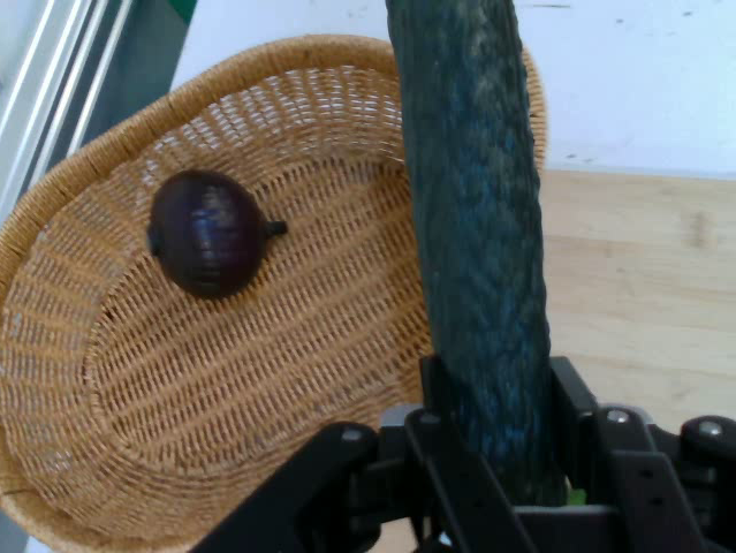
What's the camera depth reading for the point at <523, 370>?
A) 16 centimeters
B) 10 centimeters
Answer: A) 16 centimeters
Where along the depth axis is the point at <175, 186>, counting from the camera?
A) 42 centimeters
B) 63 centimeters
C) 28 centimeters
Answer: A) 42 centimeters
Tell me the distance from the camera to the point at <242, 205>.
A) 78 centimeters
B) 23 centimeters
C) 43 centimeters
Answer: C) 43 centimeters
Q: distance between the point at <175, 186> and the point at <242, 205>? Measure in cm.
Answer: 4 centimeters
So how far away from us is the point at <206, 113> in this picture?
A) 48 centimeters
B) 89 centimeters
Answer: A) 48 centimeters
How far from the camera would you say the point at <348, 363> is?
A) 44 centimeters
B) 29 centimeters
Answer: A) 44 centimeters
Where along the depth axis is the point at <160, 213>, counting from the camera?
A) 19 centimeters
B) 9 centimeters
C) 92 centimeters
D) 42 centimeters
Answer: D) 42 centimeters
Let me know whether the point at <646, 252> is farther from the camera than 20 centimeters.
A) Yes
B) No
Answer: A) Yes
